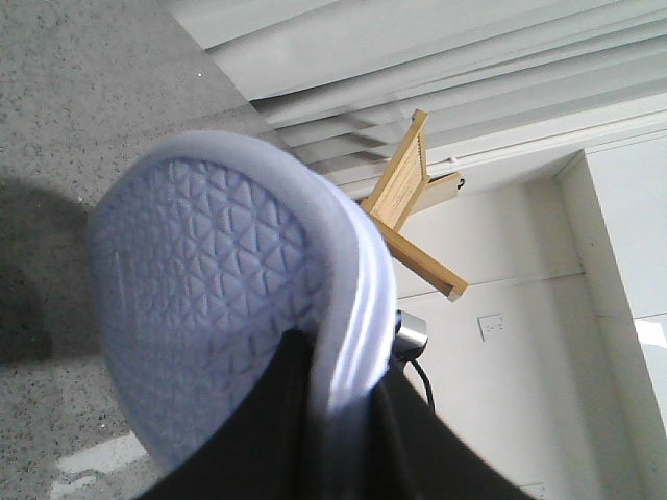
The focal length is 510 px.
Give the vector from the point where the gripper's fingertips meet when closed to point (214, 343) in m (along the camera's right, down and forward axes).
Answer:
(-0.035, 0.000, 0.035)

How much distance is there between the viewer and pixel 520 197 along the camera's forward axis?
1851 millimetres

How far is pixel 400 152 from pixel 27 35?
2.047ft

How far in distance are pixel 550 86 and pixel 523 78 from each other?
0.106 meters

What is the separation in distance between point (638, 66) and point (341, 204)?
1.125m

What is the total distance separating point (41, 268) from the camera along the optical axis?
11.80 inches

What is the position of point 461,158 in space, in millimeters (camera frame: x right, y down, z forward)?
(336, -186, 1361)

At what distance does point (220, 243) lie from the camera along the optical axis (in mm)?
148

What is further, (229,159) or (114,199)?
(114,199)

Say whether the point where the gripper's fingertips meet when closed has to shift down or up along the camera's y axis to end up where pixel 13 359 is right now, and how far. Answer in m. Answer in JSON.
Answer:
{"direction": "down", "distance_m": 0.034}

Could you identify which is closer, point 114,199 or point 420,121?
point 114,199

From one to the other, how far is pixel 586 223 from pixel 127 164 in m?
1.558

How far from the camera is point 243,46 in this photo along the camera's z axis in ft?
2.257

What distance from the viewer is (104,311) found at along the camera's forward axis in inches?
8.00

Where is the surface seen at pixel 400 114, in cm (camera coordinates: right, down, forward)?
(13.2, -22.9, 102.1)

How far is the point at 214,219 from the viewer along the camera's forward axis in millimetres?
149

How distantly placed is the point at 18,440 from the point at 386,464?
0.845ft

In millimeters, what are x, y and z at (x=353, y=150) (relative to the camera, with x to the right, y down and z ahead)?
(44, -179, 1161)

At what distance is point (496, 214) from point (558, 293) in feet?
1.124

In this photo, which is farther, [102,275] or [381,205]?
[381,205]

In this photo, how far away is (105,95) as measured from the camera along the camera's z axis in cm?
40.4

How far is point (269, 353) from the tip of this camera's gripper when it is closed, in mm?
27

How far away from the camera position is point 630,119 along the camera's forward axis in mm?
1332

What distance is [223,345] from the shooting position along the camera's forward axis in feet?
0.489

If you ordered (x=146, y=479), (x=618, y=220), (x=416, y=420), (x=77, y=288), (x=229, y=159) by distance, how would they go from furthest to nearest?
(x=618, y=220)
(x=146, y=479)
(x=77, y=288)
(x=229, y=159)
(x=416, y=420)

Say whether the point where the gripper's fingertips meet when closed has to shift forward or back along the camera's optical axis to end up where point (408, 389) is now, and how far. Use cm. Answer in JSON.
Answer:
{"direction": "back", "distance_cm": 2.6}

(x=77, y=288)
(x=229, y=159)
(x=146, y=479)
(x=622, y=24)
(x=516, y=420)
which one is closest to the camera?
(x=229, y=159)
